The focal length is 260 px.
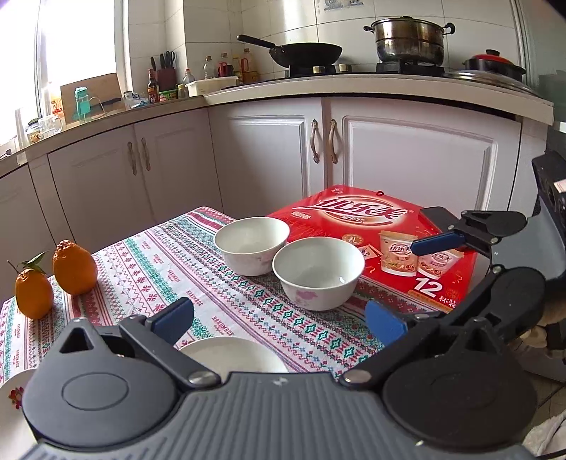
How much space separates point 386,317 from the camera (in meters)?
0.112

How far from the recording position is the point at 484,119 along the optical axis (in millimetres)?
446

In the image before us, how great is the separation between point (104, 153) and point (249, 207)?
2.292 ft

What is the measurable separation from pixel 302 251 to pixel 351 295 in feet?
0.286

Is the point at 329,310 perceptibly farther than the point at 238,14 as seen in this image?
No

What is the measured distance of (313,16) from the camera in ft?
3.276

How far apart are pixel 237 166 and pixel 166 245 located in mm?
759

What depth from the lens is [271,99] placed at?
33.43 inches

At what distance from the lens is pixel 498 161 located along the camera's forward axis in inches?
18.35

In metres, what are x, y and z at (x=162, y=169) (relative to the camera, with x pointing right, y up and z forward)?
(-0.515, 0.299, 1.048)

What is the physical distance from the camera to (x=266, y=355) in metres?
0.202

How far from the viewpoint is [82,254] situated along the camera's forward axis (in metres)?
0.338

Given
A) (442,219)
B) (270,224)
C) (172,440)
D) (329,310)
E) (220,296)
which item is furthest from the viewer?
(442,219)

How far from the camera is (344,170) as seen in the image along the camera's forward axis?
0.808m

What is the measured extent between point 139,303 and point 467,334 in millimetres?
382

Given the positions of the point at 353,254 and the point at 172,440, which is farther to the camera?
the point at 353,254

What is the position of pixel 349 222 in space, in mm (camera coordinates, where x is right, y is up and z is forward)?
(141, 32, 524)

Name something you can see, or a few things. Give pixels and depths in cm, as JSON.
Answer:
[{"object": "big red box", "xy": [375, 226], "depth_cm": 50.3}]
